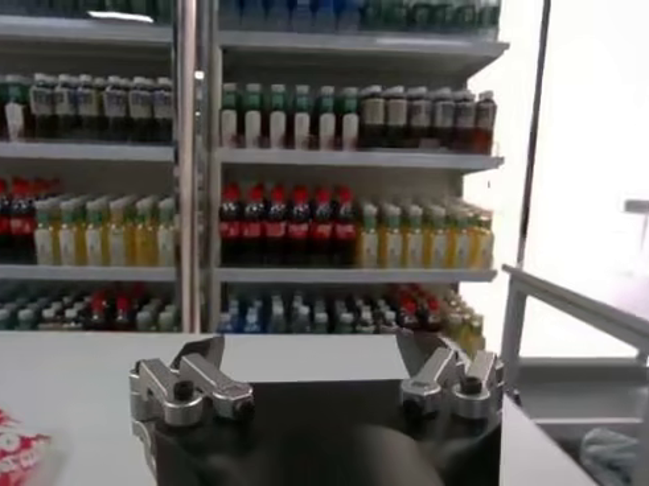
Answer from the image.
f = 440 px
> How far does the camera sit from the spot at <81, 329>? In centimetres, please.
129.5 cm
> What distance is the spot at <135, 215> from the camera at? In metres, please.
1.319 m
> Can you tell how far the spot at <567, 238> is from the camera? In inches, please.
78.9 in
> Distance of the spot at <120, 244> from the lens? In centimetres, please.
127.6 cm
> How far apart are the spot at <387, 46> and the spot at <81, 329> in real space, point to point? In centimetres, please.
125.5 cm
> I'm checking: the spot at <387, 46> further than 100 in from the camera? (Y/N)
N
